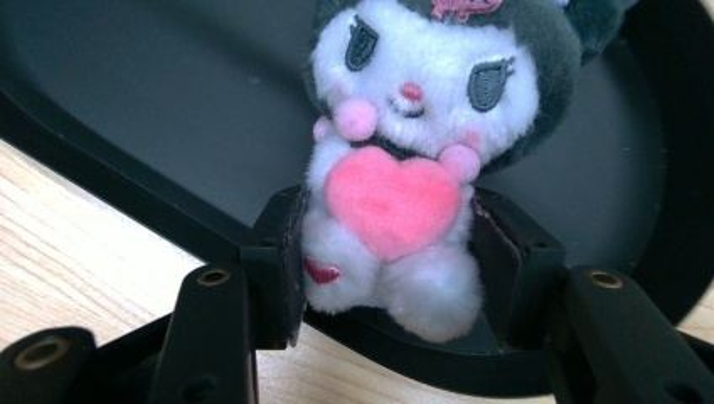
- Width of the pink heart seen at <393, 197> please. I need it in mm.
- Approx. 25 mm
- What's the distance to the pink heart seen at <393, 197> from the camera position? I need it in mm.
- Approx. 72 mm
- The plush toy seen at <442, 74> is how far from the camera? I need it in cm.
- Approx. 7.1 cm
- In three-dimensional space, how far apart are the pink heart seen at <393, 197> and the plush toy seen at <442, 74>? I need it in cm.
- Approx. 2.6 cm
